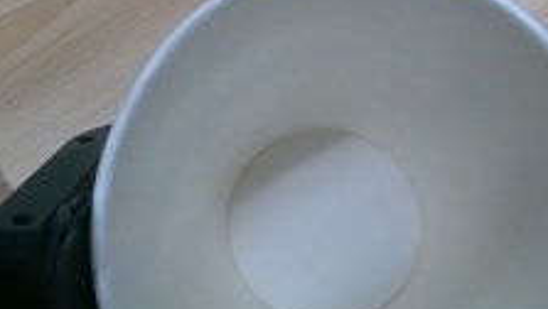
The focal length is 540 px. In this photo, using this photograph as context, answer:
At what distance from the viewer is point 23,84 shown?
15.8cm

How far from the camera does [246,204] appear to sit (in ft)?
0.434

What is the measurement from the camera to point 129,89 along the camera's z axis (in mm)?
157

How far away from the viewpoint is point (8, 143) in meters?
0.155
